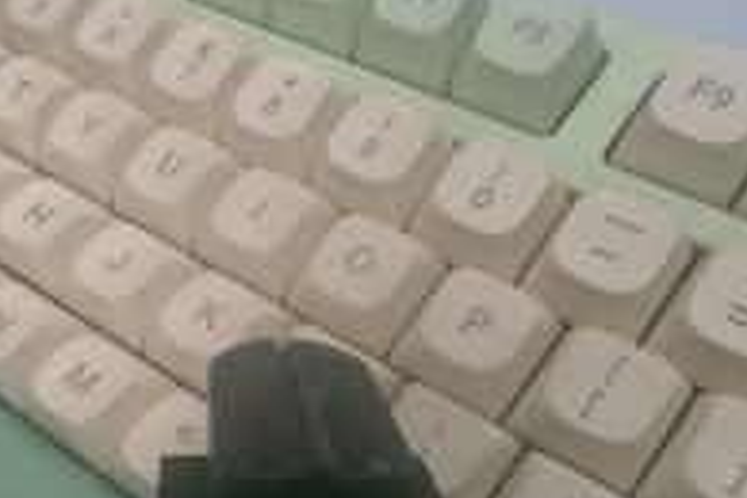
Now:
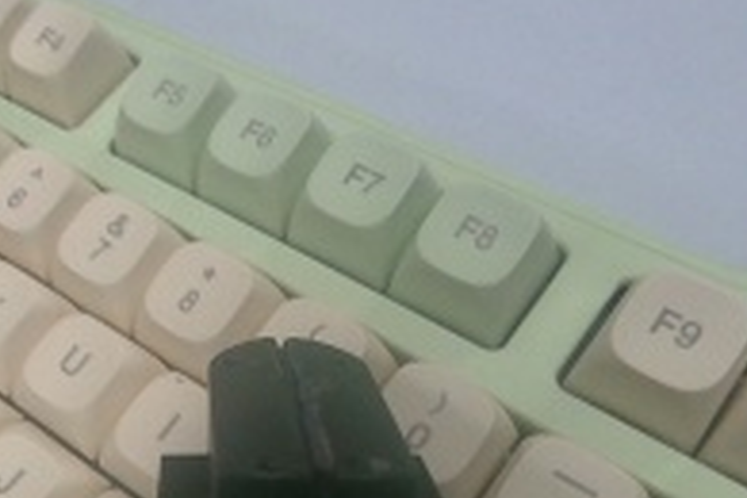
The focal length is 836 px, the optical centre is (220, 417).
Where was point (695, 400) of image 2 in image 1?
[729, 153]
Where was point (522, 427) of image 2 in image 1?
[573, 192]
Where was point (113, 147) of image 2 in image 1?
out of view
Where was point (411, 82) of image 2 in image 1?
out of view
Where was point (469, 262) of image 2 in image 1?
[523, 55]
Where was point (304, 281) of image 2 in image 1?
[372, 92]
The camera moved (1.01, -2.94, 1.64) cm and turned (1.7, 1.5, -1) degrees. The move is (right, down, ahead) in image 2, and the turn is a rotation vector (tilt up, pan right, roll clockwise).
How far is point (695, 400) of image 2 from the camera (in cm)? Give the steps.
Same point in image 1: (729, 153)
Lens distortion: small
Corrected for the turn = (729, 153) rotated by (-1.7, -1.5, 1) degrees = (699, 192)
Shift in y = 192 − 400 = -208 px
Pixels from centre = 192 − 417 = -225 px
Depth = (focal length × move down − pixels from centre × move ahead) / shift = (836 × (-2.94) − (-225) × 1.64) / (-208) = (-2457.84 − (-369)) / (-208) = -2088.84 / (-208) = 10.0 cm
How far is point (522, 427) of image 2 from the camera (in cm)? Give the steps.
Same point in image 1: (573, 192)
Lens distortion: small
Corrected for the turn = (573, 192) rotated by (-1.7, -1.5, 1) degrees = (549, 227)
Shift in y = 227 − 427 = -200 px
Pixels from centre = 227 − 417 = -190 px
Depth = (focal length × move down − pixels from centre × move ahead) / shift = (836 × (-2.94) − (-190) × 1.64) / (-200) = (-2457.84 − (-311.6)) / (-200) = -2146.24 / (-200) = 10.7 cm
